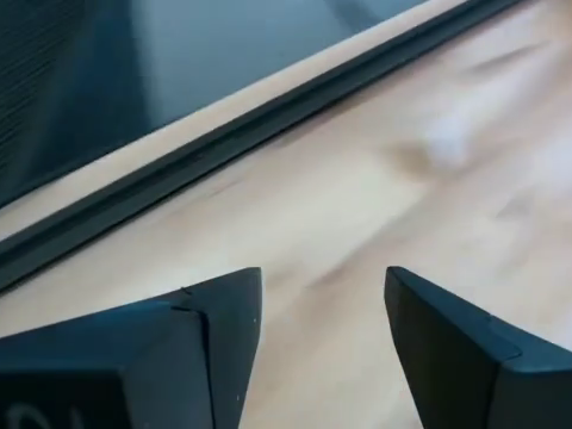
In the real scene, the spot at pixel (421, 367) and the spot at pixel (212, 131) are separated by one hundred ninety-eight millimetres, point to point.
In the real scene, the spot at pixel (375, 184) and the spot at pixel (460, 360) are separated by two hundred nineteen millimetres, point to point.
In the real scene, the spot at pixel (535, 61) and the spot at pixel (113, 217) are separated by three hundred ninety-two millimetres, point to point.
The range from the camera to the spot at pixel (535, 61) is three hundred sixty-two millimetres.
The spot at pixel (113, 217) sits two hundred twenty millimetres from the camera.
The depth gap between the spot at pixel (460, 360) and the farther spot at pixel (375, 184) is two hundred eleven millimetres.
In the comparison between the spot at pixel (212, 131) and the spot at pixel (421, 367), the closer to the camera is the spot at pixel (421, 367).
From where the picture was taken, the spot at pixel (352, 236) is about two hundred sixty-one millimetres away.
